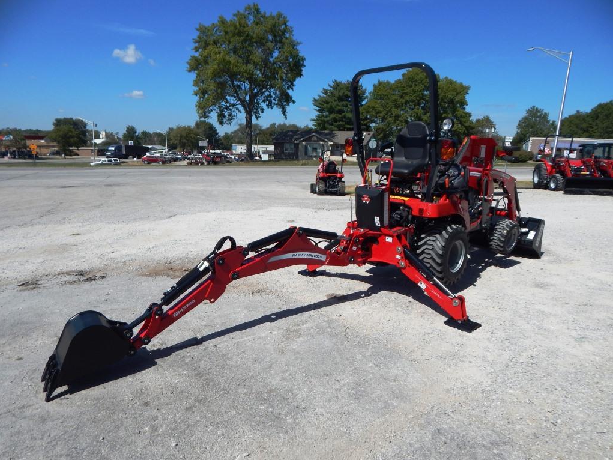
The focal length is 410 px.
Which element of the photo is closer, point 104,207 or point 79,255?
point 79,255

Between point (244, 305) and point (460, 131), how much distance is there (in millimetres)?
52710

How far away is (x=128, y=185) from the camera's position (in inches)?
841

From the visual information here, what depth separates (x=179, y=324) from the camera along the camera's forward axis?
4.72m

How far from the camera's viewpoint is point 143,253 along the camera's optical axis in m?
7.78

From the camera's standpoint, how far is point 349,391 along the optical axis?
349 centimetres

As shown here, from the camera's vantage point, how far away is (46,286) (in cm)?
600

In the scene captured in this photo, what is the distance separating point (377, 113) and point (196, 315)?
177ft

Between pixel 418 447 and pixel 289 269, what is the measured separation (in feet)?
13.7

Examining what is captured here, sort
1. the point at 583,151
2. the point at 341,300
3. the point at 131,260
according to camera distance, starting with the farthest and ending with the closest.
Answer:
the point at 583,151, the point at 131,260, the point at 341,300

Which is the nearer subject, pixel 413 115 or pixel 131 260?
pixel 131 260

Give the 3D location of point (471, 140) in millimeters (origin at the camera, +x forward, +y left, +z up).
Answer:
(6639, -2644, 1428)

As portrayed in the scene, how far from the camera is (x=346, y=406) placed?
10.8 ft

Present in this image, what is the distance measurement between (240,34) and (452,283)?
166 feet

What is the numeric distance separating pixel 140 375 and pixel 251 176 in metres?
24.0

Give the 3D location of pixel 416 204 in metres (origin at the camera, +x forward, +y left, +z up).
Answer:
(5.44, -1.44, 0.34)

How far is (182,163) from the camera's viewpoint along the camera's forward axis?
5799 cm

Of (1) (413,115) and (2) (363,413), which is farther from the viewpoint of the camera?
(1) (413,115)

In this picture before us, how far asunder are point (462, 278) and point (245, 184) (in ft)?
54.7

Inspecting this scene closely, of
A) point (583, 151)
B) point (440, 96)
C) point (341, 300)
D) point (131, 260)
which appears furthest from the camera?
point (440, 96)

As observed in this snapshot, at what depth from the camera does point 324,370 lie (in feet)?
12.5

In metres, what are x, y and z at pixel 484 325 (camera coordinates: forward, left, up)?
(4.74, -2.04, -1.09)

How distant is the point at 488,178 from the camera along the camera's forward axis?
699cm
